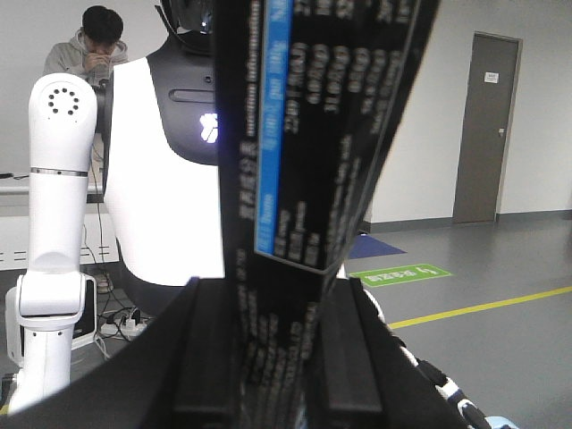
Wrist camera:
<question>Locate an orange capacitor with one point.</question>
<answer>Not found</answer>
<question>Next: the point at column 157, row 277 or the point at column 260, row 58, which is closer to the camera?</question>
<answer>point at column 260, row 58</answer>
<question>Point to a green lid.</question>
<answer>Not in frame</answer>
